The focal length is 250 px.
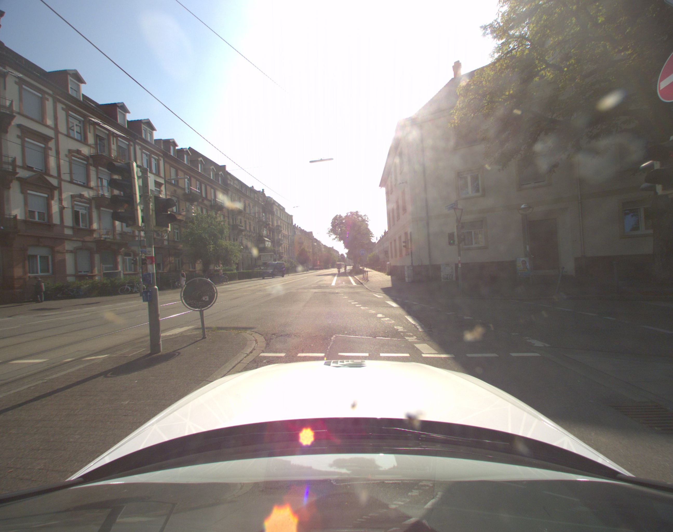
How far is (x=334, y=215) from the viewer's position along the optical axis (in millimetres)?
56026

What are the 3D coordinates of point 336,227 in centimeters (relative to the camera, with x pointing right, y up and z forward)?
(-103, 776, 5359)

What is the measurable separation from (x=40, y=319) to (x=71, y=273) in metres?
14.1

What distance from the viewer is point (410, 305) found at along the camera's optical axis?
8611mm

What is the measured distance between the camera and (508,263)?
14.1 m

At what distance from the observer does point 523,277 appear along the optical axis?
537 inches

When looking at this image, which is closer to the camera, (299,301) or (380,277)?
(299,301)

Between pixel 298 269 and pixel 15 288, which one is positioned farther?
pixel 298 269

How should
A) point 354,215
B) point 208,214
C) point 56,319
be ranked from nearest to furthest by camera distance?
point 56,319 < point 208,214 < point 354,215

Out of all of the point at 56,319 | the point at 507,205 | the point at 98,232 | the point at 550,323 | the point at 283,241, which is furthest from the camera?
the point at 283,241

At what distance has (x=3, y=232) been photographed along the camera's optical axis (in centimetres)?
1592

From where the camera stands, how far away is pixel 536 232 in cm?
1401

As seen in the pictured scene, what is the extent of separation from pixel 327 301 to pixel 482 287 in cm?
752

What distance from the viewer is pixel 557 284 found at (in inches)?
423

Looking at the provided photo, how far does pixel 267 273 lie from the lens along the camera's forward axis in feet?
132

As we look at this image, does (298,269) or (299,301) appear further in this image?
(298,269)

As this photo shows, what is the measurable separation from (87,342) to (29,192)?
2074 centimetres

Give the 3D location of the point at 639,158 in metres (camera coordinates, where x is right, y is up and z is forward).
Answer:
(3.48, 1.22, 2.94)

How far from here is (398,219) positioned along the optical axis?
21.0 meters

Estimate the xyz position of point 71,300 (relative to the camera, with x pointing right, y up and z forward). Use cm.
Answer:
(-1867, -243, 1741)

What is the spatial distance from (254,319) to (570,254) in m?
15.4

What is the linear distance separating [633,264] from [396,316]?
1279 centimetres

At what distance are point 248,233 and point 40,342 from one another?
49462 mm
